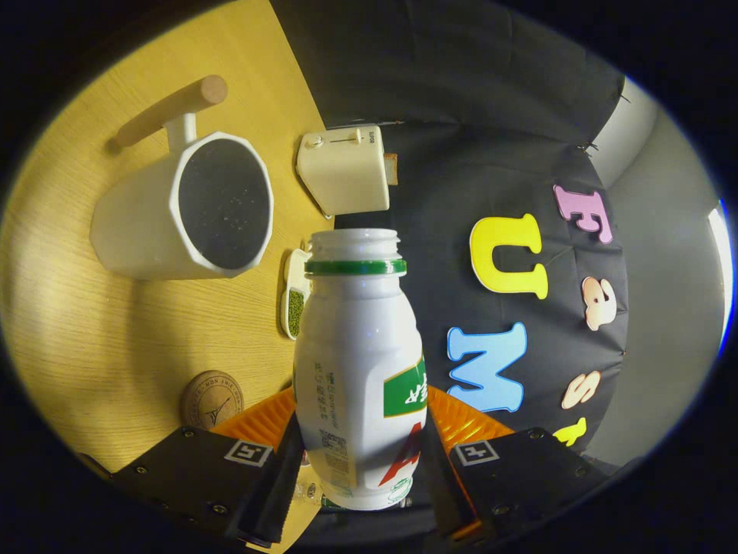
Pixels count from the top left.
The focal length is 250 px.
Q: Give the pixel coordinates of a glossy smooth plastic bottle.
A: (360, 369)
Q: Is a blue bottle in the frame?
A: no
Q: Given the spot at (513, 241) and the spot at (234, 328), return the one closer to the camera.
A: Closer: the spot at (234, 328)
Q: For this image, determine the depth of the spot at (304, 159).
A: Approximately 0.37 m.
